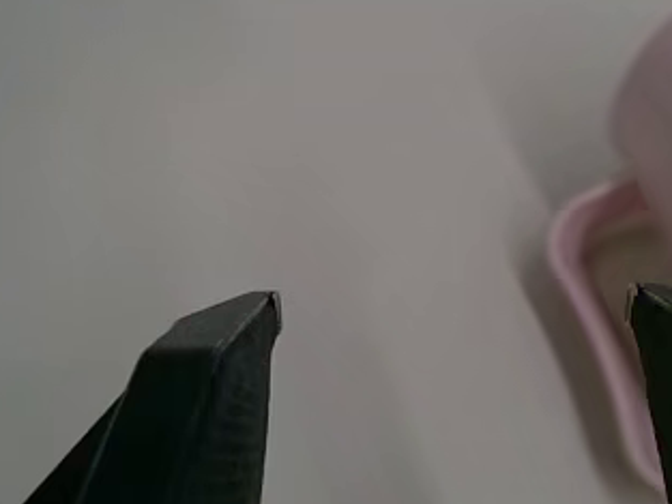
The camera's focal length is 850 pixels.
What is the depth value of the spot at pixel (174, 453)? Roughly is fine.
Its depth is about 7 cm.
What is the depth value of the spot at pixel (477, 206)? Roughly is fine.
Its depth is about 21 cm.
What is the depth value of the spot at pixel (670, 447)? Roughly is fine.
Its depth is about 9 cm.
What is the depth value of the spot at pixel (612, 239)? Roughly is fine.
Its depth is about 20 cm.
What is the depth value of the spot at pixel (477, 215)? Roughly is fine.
Its depth is about 20 cm.
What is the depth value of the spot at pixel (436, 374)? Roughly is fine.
Its depth is about 19 cm.
